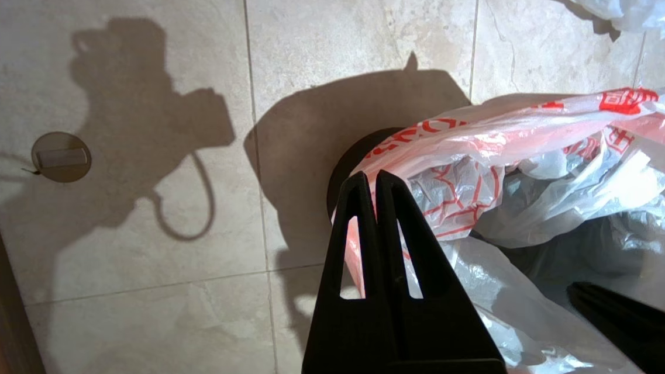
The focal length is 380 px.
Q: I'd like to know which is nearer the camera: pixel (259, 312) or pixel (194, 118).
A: Pixel (194, 118).
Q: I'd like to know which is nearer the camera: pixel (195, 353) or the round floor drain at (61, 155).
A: The round floor drain at (61, 155).
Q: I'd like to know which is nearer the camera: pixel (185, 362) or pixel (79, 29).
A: Pixel (79, 29).
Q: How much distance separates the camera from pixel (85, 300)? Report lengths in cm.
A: Approx. 49.2 cm.
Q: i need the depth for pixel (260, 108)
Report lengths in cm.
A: Approx. 48.2 cm.
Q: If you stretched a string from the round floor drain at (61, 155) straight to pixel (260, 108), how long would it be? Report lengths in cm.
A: Approx. 23.3 cm.
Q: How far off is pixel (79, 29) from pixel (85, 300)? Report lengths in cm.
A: Approx. 32.9 cm.
